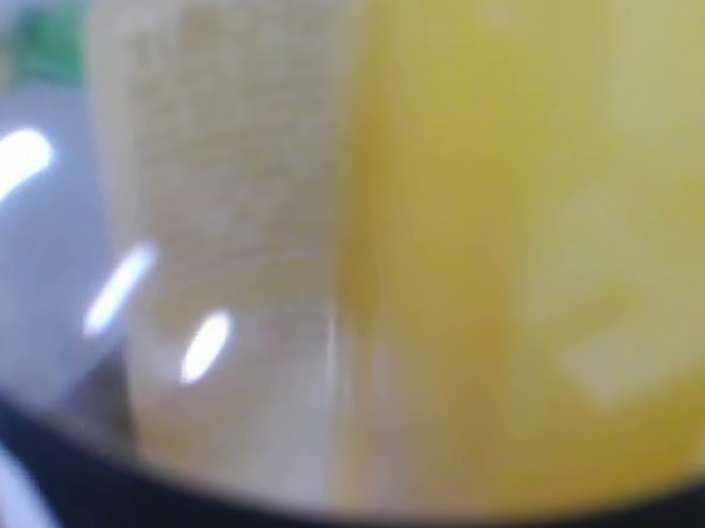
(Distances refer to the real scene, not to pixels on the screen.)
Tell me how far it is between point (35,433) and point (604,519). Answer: 5.8 centimetres
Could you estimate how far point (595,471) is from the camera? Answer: 9.5 centimetres
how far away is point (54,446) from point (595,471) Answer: 5.5 centimetres
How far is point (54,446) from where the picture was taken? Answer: 9.0 centimetres
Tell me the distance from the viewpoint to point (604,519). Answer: 8.9 centimetres
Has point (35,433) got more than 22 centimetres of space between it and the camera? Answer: no
